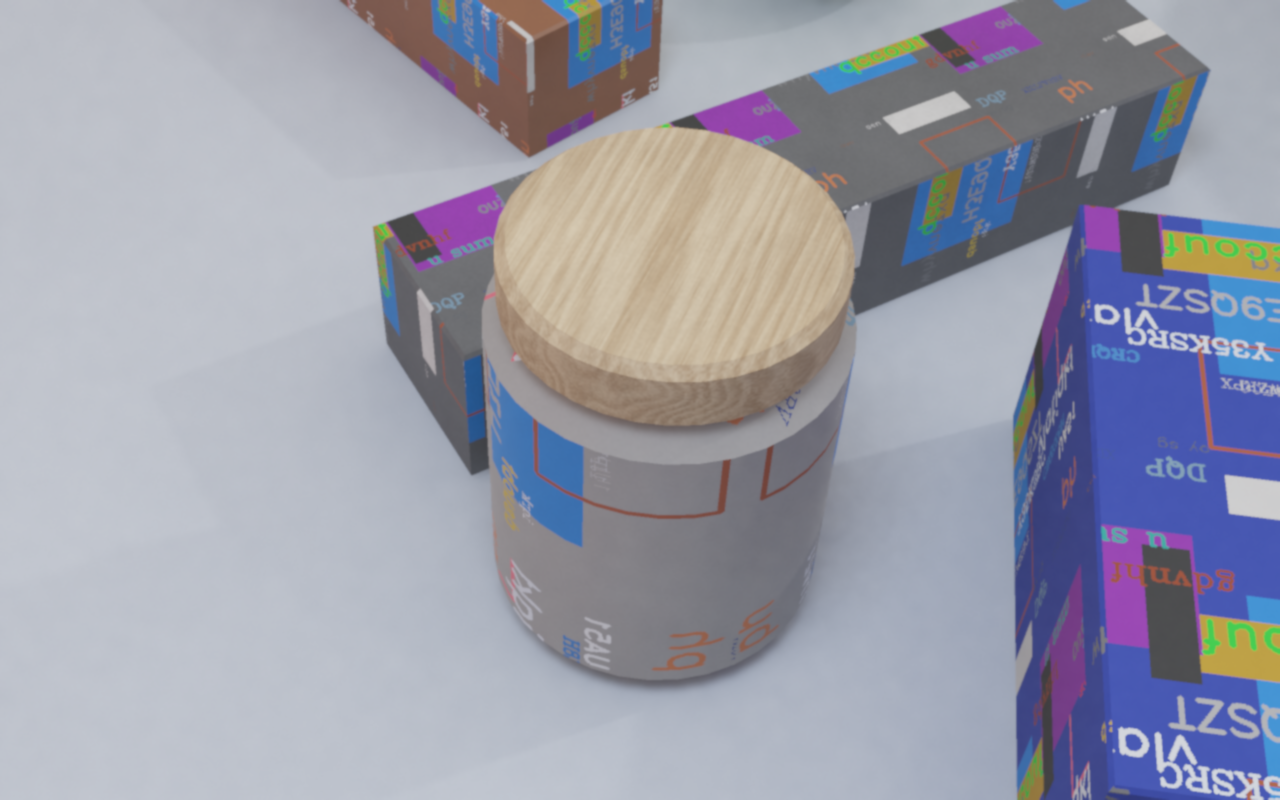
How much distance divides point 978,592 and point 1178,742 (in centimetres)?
10.1

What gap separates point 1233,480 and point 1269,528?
0.011 m

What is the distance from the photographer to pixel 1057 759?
0.294 metres

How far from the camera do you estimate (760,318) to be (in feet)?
0.913

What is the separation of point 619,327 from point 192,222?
0.189 meters

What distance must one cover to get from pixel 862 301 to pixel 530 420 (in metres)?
0.142

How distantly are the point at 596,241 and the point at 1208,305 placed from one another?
12.2 centimetres

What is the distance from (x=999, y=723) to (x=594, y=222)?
134 mm

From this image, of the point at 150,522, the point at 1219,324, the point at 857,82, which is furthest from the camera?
the point at 857,82

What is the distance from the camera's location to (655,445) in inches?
11.13

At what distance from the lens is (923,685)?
1.128 ft

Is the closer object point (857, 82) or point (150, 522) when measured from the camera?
point (150, 522)

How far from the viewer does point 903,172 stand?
1.270 ft

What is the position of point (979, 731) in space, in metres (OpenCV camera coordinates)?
(0.069, 0.067, 0.337)

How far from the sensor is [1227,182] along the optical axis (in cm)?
44.9

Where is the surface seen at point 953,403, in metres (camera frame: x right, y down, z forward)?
(0.074, 0.001, 0.394)

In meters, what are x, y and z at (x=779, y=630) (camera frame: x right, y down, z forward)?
(0.029, 0.047, 0.343)

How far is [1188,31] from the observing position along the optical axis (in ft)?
1.615

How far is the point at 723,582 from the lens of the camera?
31.3cm

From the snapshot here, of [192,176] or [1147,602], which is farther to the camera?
[192,176]

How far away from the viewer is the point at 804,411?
0.950 ft

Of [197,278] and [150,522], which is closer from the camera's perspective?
[150,522]

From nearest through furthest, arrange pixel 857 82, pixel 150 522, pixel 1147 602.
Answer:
pixel 1147 602, pixel 150 522, pixel 857 82
